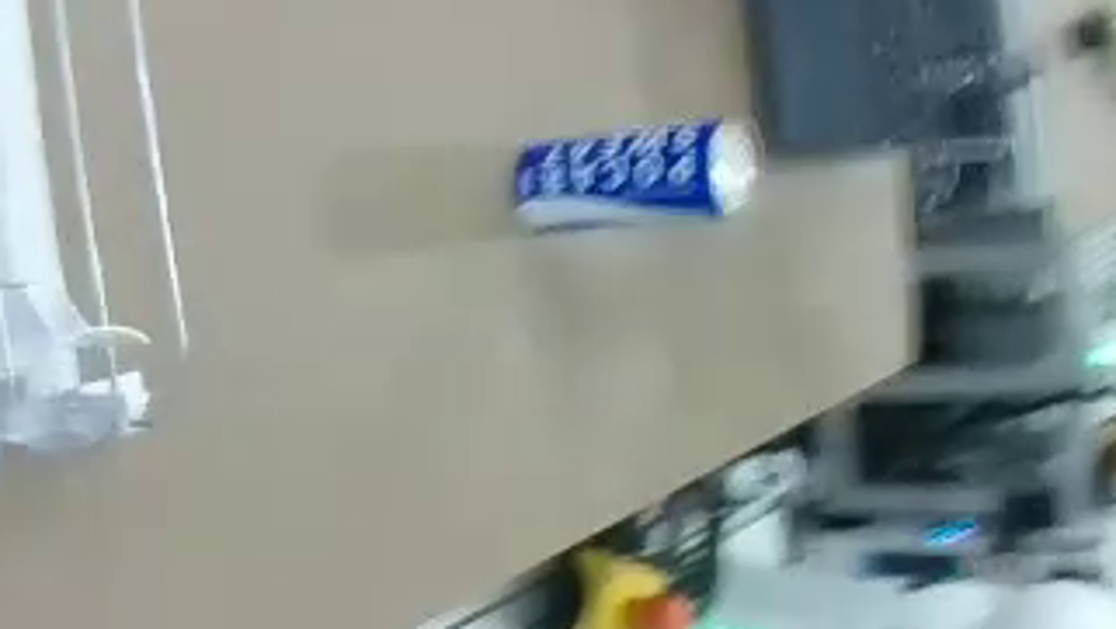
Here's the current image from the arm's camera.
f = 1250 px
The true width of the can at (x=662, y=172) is 1.9 in.
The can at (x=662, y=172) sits 25.6 in from the camera.
